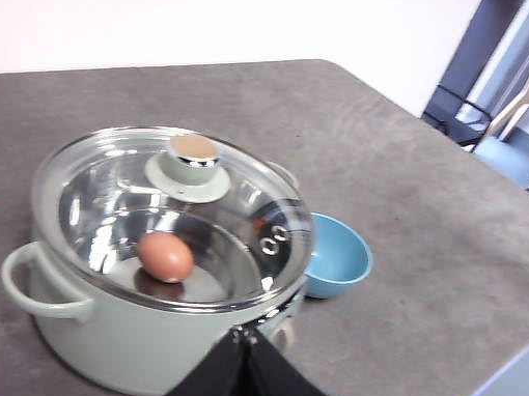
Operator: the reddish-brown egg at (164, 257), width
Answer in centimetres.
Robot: Maybe 5.6 cm.
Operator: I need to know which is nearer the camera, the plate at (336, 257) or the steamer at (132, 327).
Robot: The nearer one is the steamer.
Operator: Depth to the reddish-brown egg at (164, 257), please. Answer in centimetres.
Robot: Looks like 42.8 cm.
